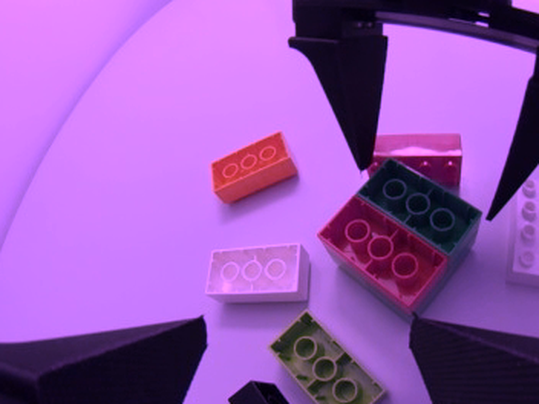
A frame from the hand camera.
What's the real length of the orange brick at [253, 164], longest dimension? 6.5 cm
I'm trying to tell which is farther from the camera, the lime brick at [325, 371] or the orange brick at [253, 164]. The orange brick
